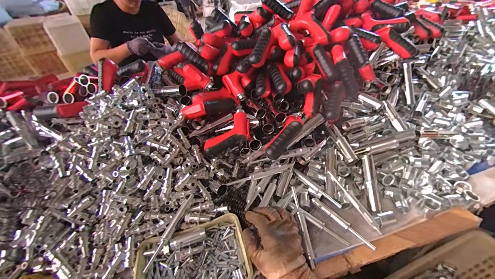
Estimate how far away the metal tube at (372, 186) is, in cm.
49.4
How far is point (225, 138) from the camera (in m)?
0.514
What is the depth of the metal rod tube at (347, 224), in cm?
46.4
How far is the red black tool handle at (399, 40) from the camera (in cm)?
63.2
